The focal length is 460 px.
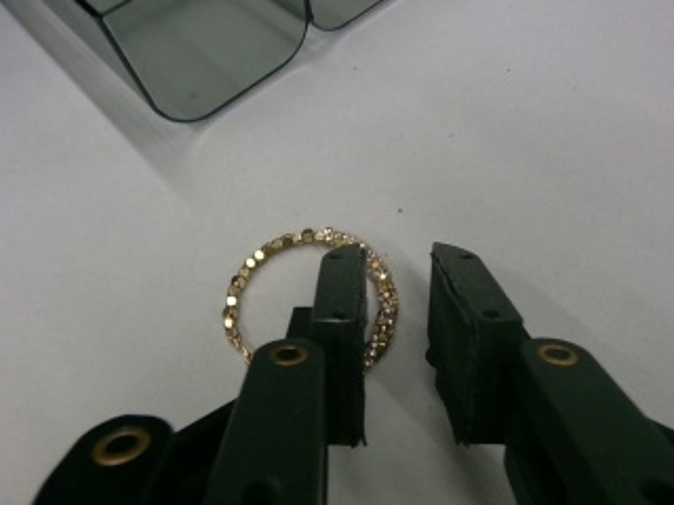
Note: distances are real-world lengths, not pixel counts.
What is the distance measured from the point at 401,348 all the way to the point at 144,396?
62mm

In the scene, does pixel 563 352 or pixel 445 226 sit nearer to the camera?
pixel 563 352

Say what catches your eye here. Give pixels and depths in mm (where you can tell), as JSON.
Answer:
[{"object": "gold bracelet", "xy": [274, 253]}, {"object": "white table", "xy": [595, 127], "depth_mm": 134}]

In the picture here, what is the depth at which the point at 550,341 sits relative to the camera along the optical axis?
67mm

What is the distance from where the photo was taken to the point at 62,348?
11.9 centimetres

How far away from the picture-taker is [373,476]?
96 mm

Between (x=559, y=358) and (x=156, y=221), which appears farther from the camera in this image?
(x=156, y=221)

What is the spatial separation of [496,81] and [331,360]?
11.8 cm

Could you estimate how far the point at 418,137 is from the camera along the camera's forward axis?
0.139 meters

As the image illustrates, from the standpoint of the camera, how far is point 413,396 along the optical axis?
0.103 metres

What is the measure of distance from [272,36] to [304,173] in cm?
6.4

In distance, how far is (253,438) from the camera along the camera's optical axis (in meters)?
0.052

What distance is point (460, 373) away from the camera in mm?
75

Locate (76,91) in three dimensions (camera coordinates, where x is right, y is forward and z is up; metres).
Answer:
(-0.093, 0.167, 0.058)

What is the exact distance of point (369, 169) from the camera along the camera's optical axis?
0.135 metres

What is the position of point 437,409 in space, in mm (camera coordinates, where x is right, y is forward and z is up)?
(22, 101, -35)

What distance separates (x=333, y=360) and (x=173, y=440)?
0.082 ft
